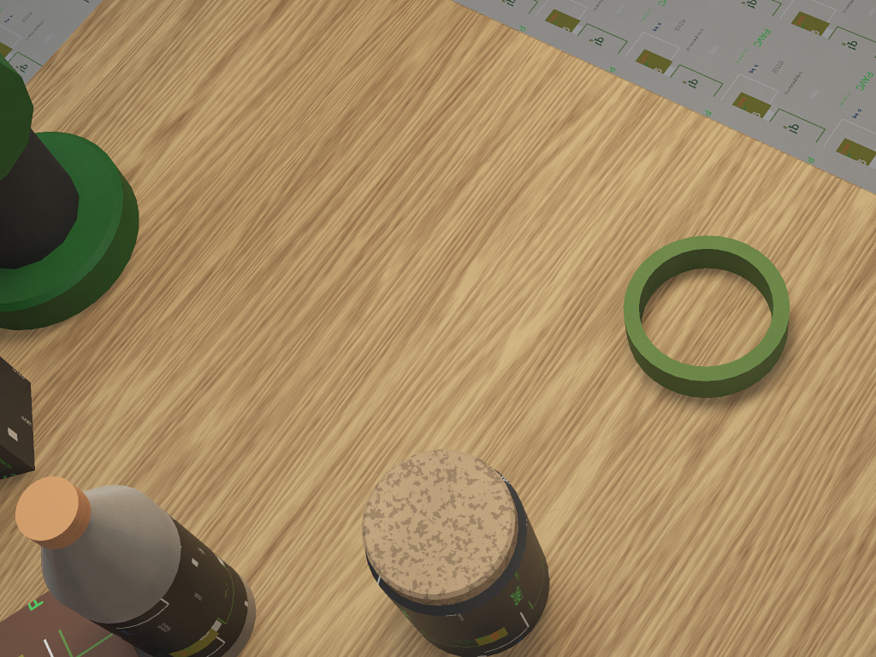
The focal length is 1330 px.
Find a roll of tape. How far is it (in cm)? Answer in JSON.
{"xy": [707, 257], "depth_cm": 79.3}
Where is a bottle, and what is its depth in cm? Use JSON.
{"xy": [136, 570], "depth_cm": 62.9}
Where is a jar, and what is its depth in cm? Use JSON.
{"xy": [456, 553], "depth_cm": 63.4}
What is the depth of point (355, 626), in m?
0.749
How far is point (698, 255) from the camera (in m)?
0.790
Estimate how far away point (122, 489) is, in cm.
65.1
